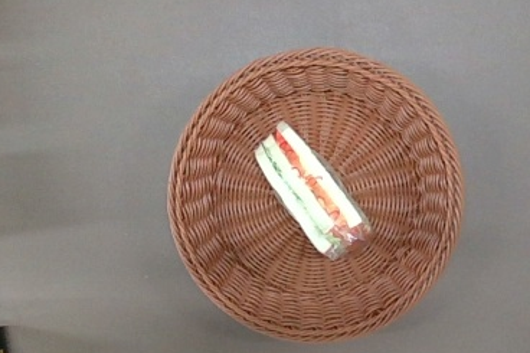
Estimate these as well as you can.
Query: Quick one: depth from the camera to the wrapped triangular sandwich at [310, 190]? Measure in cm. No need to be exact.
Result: The depth is 51 centimeters.
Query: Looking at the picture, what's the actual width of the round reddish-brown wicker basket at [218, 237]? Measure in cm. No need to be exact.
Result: Just about 29 centimeters.
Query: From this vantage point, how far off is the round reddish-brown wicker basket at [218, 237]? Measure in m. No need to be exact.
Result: 0.60 meters or so.
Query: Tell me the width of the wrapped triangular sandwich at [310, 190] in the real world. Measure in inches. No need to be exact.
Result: 2 inches or so.
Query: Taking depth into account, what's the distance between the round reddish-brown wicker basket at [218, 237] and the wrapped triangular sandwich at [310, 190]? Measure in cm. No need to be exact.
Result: ~14 centimeters
